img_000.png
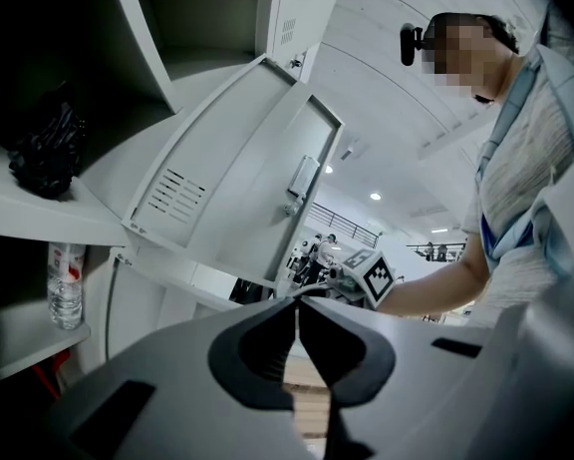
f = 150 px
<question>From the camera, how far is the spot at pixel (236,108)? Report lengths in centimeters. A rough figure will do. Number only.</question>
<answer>22</answer>
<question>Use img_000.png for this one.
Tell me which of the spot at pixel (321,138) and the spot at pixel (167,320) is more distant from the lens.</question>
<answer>spot at pixel (321,138)</answer>
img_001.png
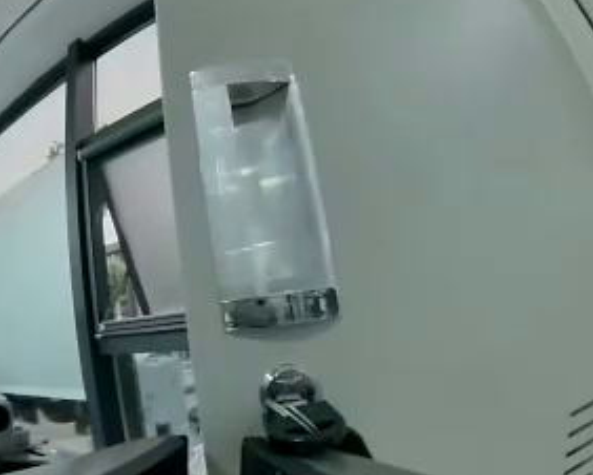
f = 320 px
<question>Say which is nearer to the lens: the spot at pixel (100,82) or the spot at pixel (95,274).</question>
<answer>spot at pixel (95,274)</answer>
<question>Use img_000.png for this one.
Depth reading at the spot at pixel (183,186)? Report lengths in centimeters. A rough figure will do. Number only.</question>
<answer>19</answer>
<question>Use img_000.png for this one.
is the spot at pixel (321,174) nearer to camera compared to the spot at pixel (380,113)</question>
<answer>yes</answer>
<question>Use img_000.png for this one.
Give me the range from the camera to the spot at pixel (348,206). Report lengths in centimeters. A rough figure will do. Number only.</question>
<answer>552</answer>
